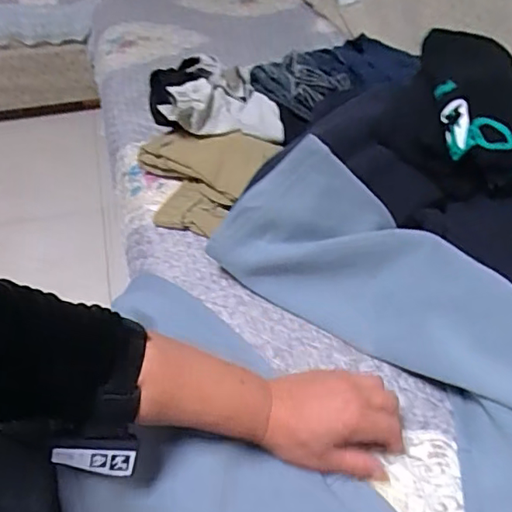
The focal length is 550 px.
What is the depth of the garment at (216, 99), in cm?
81.4
